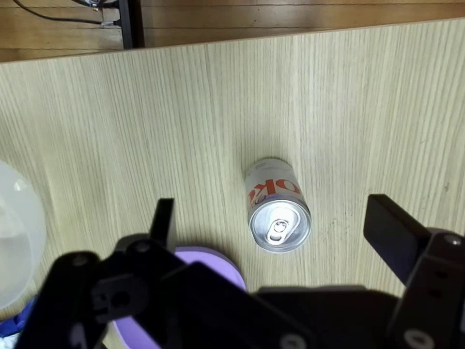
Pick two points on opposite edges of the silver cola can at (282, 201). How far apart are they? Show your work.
Real span: about 5.3 cm
Endpoints: (248, 216), (302, 194)
Span in the image = sqrt((302 - 248)^2 + (216 - 194)^2) = 58 px
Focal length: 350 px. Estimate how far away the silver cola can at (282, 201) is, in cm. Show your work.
Distance from the camera = focal length * real span / span in the image = 350 * 5.3 / 58 = 32.0 cm
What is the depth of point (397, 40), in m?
0.341
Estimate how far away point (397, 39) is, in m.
0.341
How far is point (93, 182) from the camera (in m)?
0.431
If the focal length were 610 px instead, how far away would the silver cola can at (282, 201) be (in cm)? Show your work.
Distance from the camera = focal length * real span / span in the image = 610 * 5.3 / 58 = 55.7 cm
